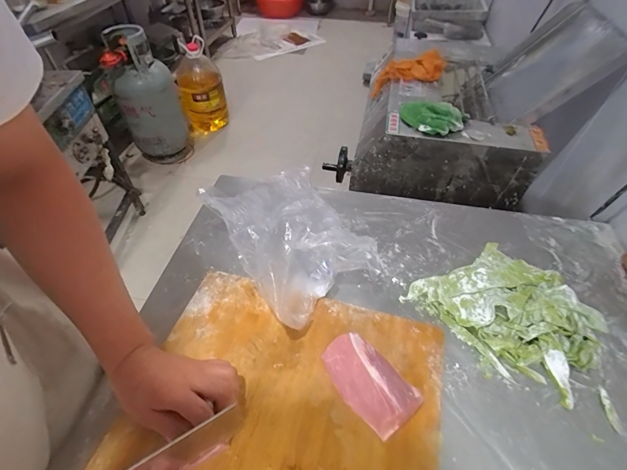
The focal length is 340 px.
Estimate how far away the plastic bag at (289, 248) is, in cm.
53.9
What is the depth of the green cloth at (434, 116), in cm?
76.4
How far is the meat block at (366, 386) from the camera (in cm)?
41.6
